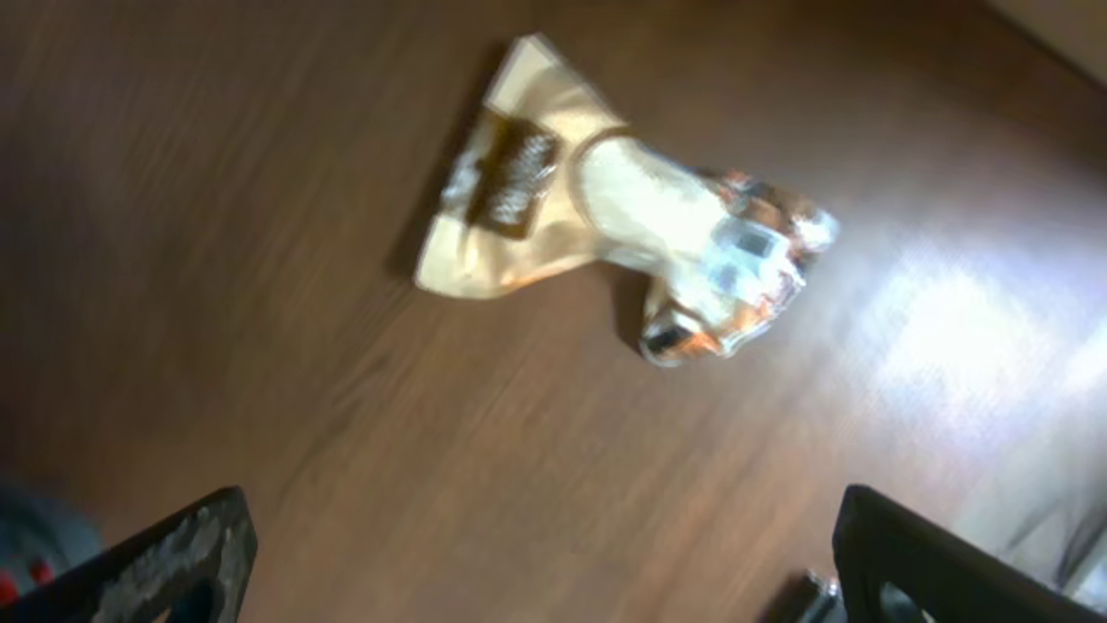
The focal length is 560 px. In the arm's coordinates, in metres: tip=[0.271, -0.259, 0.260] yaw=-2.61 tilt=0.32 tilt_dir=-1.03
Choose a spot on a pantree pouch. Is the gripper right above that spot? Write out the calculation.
Pantree pouch: pixel (563, 198)
Going straight down, the gripper lands at: (551, 321)
Gap right in the picture ≈ 0.006 m
Gap up in the picture ≈ 0.074 m
Picture right, in the arm's axes = (cos(yaw), sin(yaw)) = (cos(-2.61), sin(-2.61)) = (-0.862, -0.507)
Picture up, in the arm's axes = (-sin(yaw), cos(yaw)) = (0.507, -0.862)
Move = gap right * picture right + gap up * picture up = 0.006 * (-0.862, -0.507) + 0.074 * (0.507, -0.862) = (0.032, -0.067) m
Goal = tip + move = (0.271, -0.259) + (0.032, -0.067) = (0.303, -0.326) m
Distance to move = sqrt(0.032^2 + (-0.067)^2) = 0.074 m
Lined up (within 0.02 m)? 0.074 >= 0.02, so no
